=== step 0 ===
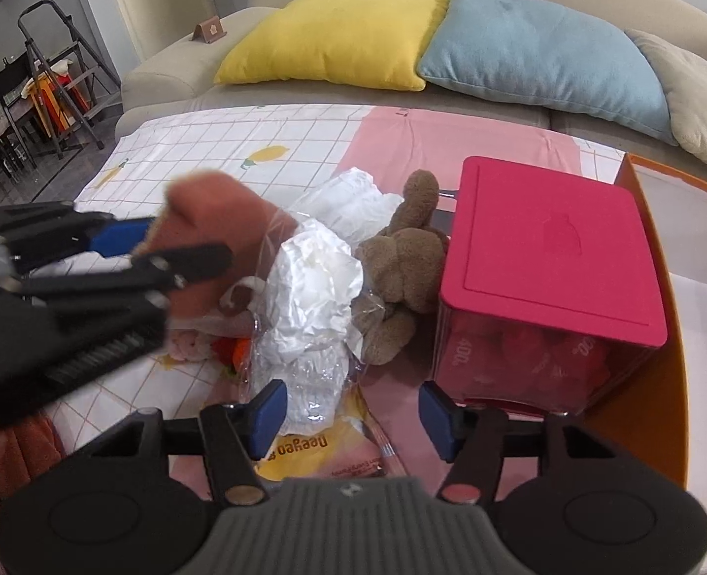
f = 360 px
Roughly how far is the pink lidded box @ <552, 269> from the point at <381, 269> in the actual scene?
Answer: 86 mm
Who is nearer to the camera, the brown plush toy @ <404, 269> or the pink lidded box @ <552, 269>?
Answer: the pink lidded box
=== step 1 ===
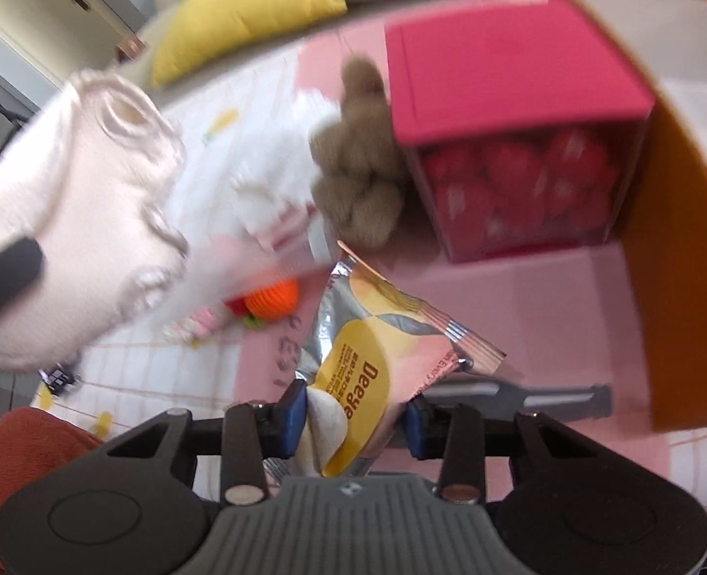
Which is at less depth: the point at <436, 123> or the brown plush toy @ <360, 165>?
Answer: Looks like the point at <436, 123>.
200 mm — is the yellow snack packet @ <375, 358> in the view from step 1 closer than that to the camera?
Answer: yes
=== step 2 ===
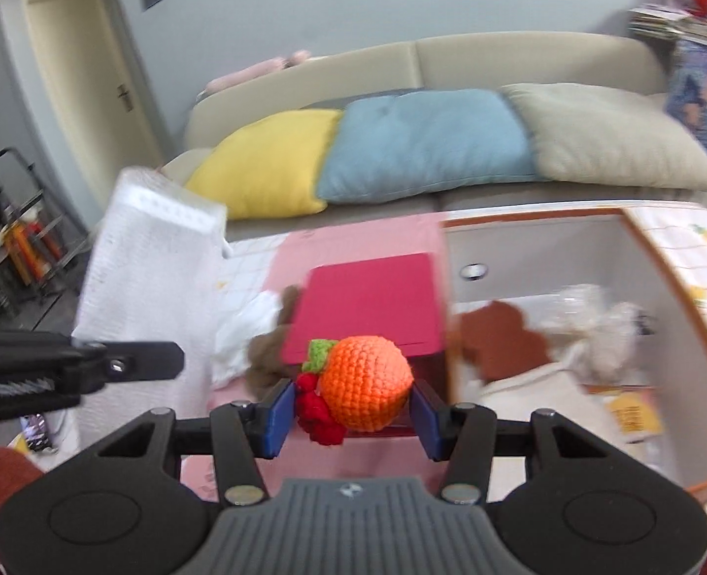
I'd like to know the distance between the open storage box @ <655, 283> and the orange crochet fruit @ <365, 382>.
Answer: About 312 mm apart.
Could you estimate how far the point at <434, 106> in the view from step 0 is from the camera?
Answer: It's 504 mm away.
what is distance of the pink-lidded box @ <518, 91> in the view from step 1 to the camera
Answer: 127 mm.
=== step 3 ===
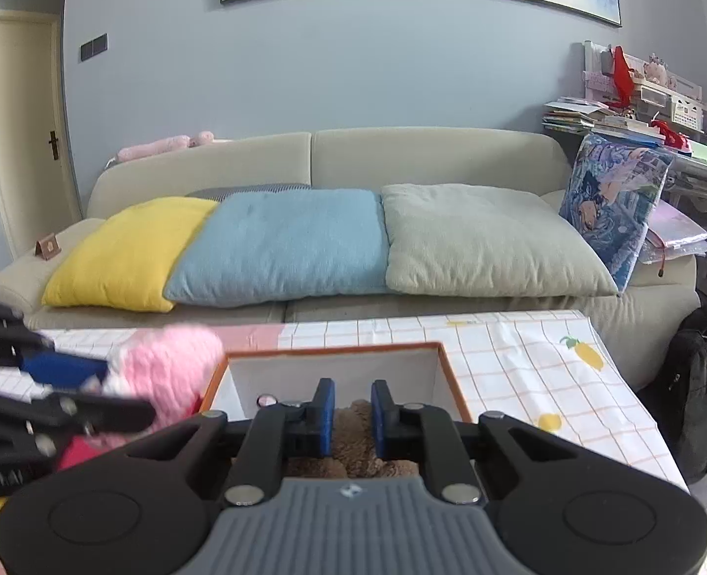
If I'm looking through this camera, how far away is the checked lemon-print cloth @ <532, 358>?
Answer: I'd estimate 471 mm.
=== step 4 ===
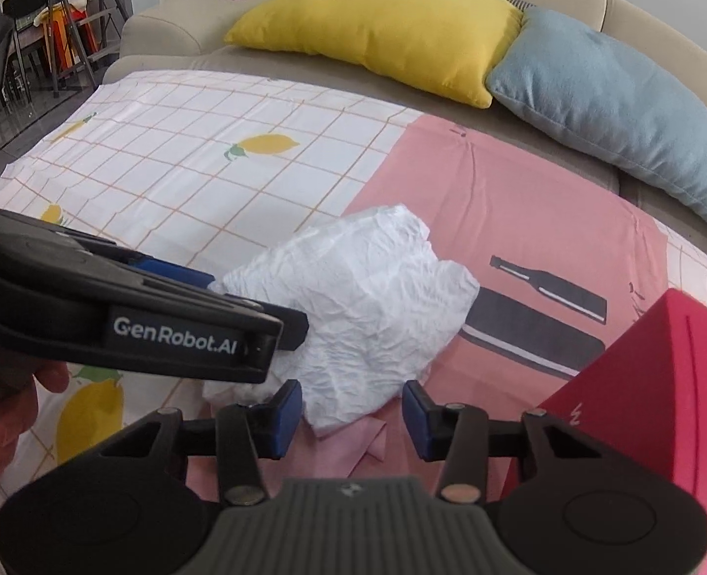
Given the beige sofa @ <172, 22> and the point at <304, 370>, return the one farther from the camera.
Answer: I think the beige sofa @ <172, 22>.
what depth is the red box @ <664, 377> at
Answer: 71 mm or so.
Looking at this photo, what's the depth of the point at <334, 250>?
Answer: I'd say 179 mm.
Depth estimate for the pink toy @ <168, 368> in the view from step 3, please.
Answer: 143 mm or so.
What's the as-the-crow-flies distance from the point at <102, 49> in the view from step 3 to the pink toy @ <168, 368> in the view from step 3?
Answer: Around 1822 mm, point to point.
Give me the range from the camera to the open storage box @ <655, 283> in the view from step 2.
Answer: It's about 259 mm away.
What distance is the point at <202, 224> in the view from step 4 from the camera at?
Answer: Estimated at 250 mm.
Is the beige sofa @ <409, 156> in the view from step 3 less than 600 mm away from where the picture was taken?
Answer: no
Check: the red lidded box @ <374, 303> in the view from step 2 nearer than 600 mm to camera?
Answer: yes
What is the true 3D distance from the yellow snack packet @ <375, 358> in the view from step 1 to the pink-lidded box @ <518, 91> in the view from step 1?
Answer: I get 121 mm.
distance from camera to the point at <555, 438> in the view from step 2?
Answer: The point at <555, 438> in the view from step 2 sits about 73 mm away.
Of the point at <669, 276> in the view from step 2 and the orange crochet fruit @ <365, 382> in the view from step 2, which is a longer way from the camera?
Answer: Probably the point at <669, 276> in the view from step 2.
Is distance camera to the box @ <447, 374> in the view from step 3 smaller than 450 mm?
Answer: yes
